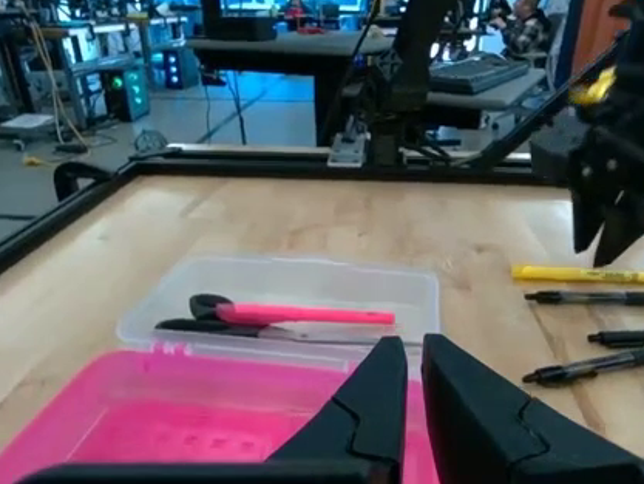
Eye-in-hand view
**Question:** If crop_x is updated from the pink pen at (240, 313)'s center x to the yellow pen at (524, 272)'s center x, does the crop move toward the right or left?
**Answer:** Right

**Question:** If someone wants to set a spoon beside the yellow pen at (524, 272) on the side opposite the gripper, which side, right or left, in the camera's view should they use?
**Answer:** Right

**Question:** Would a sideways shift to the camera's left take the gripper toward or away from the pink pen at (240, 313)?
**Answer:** Toward

